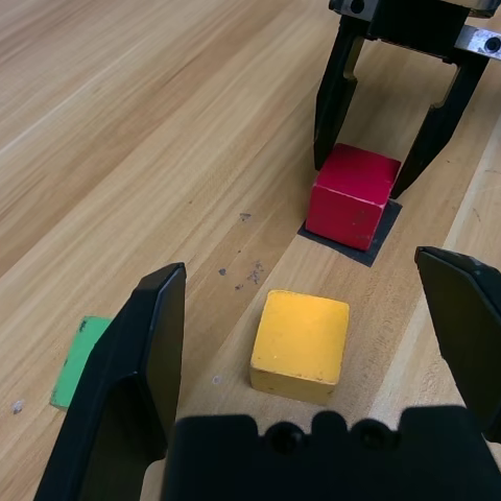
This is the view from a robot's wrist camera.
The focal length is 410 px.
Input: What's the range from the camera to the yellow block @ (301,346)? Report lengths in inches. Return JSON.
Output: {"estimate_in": 7.0}
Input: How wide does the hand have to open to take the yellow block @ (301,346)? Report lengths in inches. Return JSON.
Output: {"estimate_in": 1.5}
